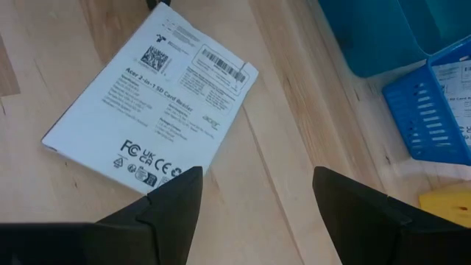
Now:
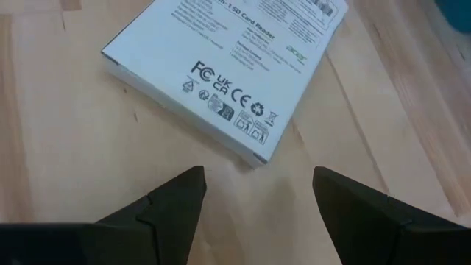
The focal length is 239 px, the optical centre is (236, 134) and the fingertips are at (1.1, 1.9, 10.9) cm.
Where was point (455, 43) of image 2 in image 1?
[353, 88]
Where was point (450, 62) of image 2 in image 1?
[349, 107]
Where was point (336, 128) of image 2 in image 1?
[247, 174]
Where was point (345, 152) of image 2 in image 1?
[252, 192]
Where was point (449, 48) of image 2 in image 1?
[348, 94]
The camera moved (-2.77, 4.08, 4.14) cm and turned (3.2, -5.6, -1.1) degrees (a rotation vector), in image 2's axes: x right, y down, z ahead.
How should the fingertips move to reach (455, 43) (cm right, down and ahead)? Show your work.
Match in image 1: (353, 88)
Lens distortion: small
With the camera's turn undone = (353, 88) rotated by (-3.2, 5.6, 1.1) degrees = (383, 102)
Disparity in x = 383 - 455 = -72 px
Pixels from centre = 383 - 236 = 147 px
Depth = (focal length × move right - pixels from centre × move ahead) / disparity = (239 × (-2.77) - 147 × 4.14) / (-72) = (-662.03 - 608.58) / (-72) = -1270.61 / (-72) = 17.6 cm
Right of the camera ≈ 16.3 cm
Down from the camera ≈ -6.7 cm
Offset = (right, down, depth) - fingertips = (16.3, -6.7, 17.6) - (1.1, 1.9, 10.9) = (15.2, -8.6, 6.7) cm
Would the fingertips close on that exact spot? no
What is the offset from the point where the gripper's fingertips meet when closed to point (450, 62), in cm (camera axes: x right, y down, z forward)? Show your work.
Match in image 1: (349, 107)
Lens distortion: small
With the camera's turn undone = (349, 107) rotated by (-3.2, 5.6, 1.1) degrees = (379, 122)
Disparity in x = 379 - 450 = -71 px
Pixels from centre = 379 - 236 = 143 px
Depth = (focal length × move right - pixels from centre × move ahead) / disparity = (239 × (-2.77) - 143 × 4.14) / (-71) = (-662.03 - 592.02) / (-71) = -1254.05 / (-71) = 17.7 cm
Right of the camera ≈ 16.1 cm
Down from the camera ≈ -5.3 cm
Offset = (right, down, depth) - fingertips = (16.1, -5.3, 17.7) - (1.1, 1.9, 10.9) = (15.0, -7.2, 6.8) cm
Would the fingertips close on that exact spot? no
